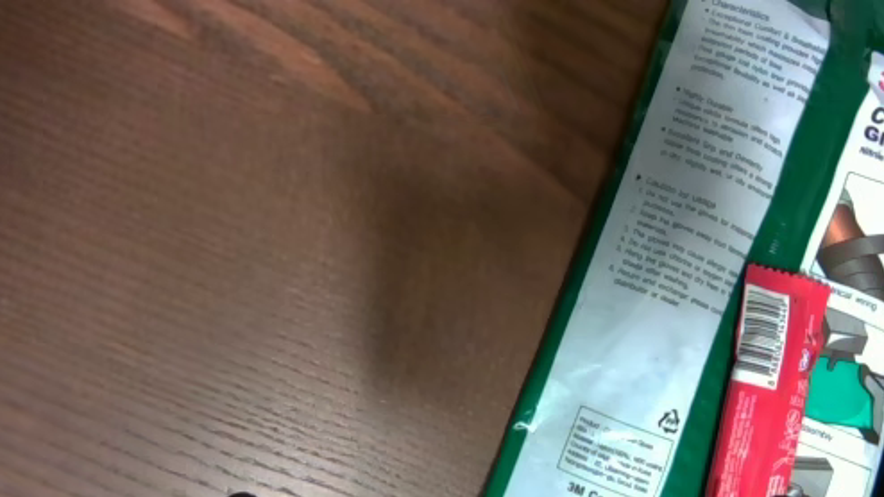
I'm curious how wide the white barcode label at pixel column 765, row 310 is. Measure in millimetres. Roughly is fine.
approx. 15 mm
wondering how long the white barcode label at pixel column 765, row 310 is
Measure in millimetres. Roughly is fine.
approx. 32 mm
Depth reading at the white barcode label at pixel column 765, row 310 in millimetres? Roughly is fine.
approx. 194 mm
